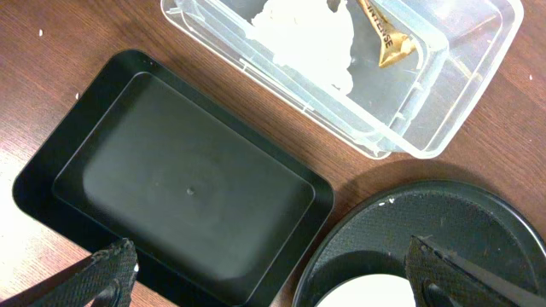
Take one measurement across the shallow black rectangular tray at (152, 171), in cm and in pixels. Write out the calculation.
Actual size ≈ 27.7 cm
Edges: (65, 118), (287, 275)
Size in the image = √((287 − 65)² + (275 − 118)²) = 272 px
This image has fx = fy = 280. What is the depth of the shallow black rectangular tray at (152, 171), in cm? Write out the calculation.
Distance = focal length × actual size ÷ size in the image = 280 × 27.7 ÷ 272 = 28.5 cm
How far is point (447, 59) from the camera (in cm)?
33.5
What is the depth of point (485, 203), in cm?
35.6
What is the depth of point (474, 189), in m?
0.347
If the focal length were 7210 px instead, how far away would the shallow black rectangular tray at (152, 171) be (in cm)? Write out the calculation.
Distance = focal length × actual size ÷ size in the image = 7210 × 27.7 ÷ 272 = 734.3 cm
